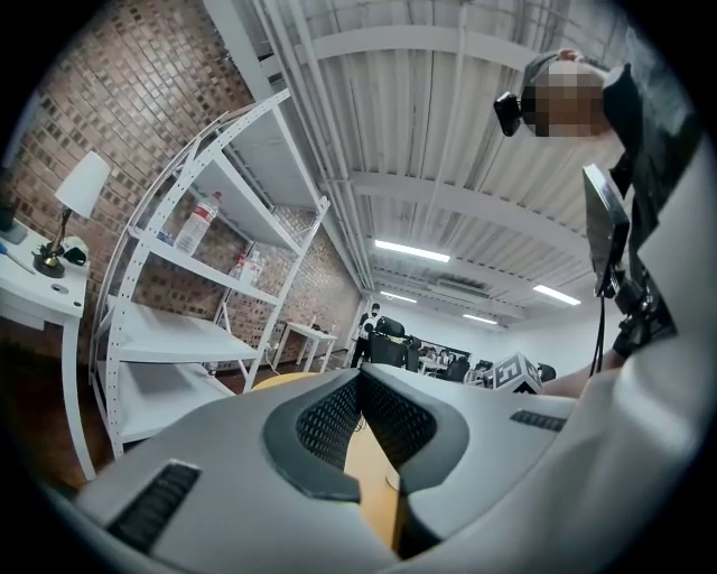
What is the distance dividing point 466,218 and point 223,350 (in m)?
2.830

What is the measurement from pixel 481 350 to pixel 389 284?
3052mm

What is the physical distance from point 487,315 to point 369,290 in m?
3.367

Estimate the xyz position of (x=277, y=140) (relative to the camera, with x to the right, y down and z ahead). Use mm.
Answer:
(-453, -809, 704)

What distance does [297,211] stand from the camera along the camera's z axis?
1797 millimetres

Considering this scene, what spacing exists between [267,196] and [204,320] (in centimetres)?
116.1

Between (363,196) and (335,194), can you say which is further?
(363,196)

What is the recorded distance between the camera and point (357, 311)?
507.5cm

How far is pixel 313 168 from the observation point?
178.9 centimetres

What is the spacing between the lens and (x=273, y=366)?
205.6 centimetres

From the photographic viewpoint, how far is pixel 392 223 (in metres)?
2.738

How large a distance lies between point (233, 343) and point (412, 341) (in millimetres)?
1856

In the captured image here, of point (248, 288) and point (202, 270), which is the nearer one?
point (202, 270)

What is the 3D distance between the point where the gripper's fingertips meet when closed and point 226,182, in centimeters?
89.2

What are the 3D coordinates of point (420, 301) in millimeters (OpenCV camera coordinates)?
(1624, 370, 4323)

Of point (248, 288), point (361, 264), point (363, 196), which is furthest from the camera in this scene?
point (361, 264)

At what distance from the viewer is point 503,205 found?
1453mm

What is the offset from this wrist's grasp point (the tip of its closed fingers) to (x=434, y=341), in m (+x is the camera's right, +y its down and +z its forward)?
(1.937, 1.363, 3.975)

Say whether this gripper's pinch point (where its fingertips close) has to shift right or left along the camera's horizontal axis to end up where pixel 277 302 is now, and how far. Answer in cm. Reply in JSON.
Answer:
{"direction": "left", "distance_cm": 57.7}

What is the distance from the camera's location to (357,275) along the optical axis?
4.449m

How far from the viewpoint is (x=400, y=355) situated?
5.264 ft

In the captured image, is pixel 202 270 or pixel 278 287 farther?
pixel 278 287

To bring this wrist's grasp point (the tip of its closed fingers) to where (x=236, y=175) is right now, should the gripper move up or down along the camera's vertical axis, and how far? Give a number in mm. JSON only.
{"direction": "up", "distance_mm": 524}

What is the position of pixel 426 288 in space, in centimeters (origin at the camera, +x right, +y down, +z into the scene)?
(173.4, 4.1, 421.2)

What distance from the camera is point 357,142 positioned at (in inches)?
60.31

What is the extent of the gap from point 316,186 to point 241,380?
8.176 feet

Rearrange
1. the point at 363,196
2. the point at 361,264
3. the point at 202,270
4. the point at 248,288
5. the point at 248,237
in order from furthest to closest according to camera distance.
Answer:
the point at 361,264, the point at 363,196, the point at 248,237, the point at 248,288, the point at 202,270
